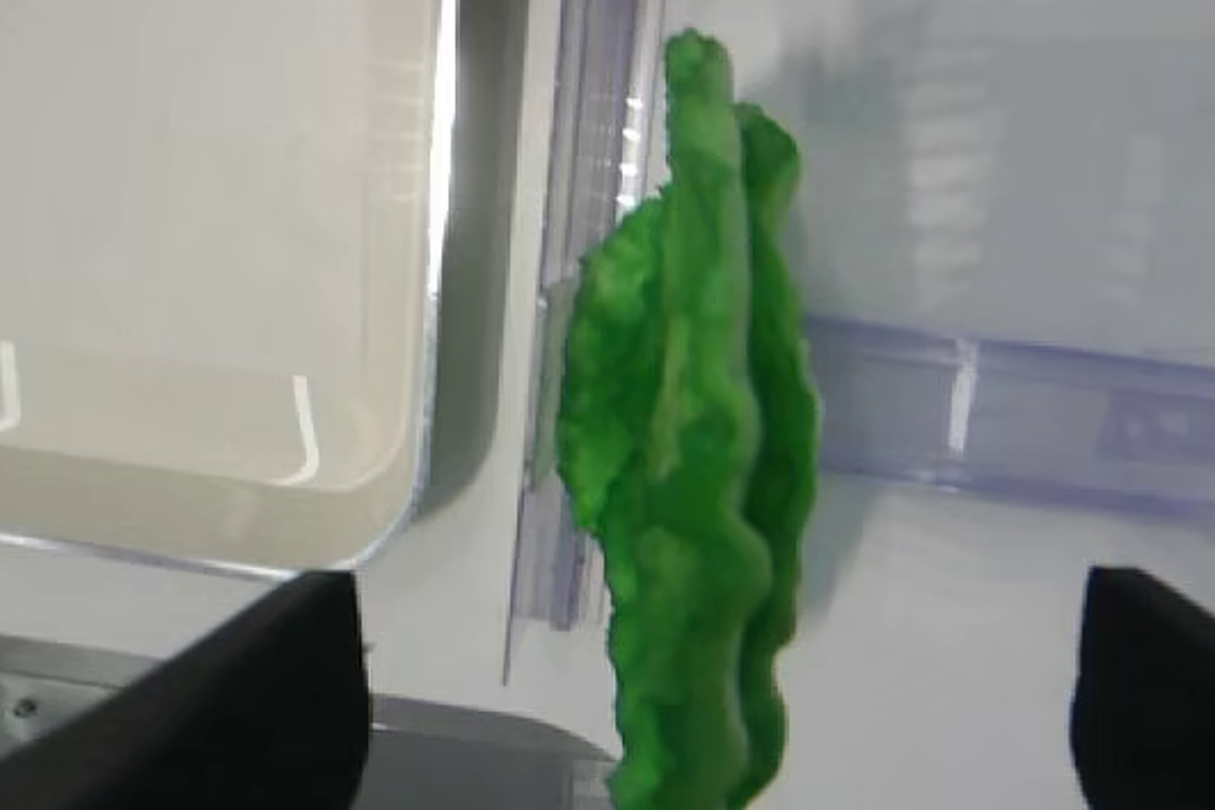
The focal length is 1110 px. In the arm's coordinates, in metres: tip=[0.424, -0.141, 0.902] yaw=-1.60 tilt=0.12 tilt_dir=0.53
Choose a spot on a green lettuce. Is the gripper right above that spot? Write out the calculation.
Green lettuce: at (680, 561)
Spot straight below the gripper: (718, 642)
Error right in the image: about -0.003 m
Error up in the image: about 0.010 m
Image right, in the arm's axes = (cos(yaw), sin(yaw)) = (cos(-1.60), sin(-1.60)) = (-0.029, -1.000)
Image up, in the arm's axes = (-sin(yaw), cos(yaw)) = (1.000, -0.029)
Move = error right * image right + error up * image up = -0.003 * (-0.029, -1.000) + 0.010 * (1.000, -0.029) = (0.010, 0.003) m
Goal = tip + move = (0.424, -0.141) + (0.010, 0.003) = (0.434, -0.138) m
Distance to move = sqrt(0.010^2 + 0.003^2) = 0.010 m
Lined up (within 0.02 m)? 0.010 < 0.02, so yes
